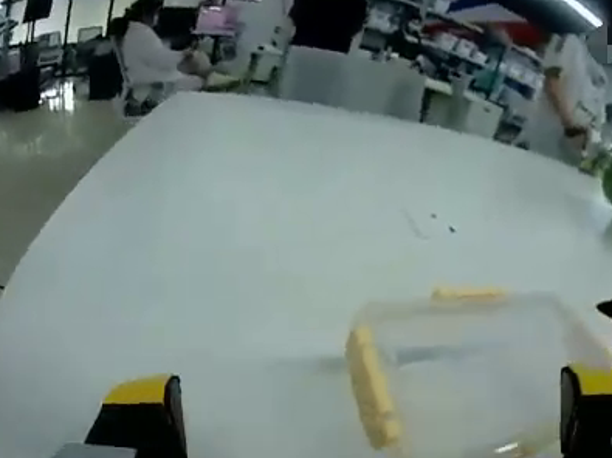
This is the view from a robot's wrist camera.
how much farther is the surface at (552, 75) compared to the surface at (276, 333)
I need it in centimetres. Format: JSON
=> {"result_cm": 80.1}
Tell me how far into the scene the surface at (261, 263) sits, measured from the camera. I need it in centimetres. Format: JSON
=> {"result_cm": 30.2}
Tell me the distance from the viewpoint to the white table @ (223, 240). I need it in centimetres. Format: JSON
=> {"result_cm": 32.2}
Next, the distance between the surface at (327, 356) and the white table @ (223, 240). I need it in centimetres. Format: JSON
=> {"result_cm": 15.7}
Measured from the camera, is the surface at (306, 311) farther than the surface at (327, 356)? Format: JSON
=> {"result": true}
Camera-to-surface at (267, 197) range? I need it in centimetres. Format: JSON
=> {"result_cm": 40.6}
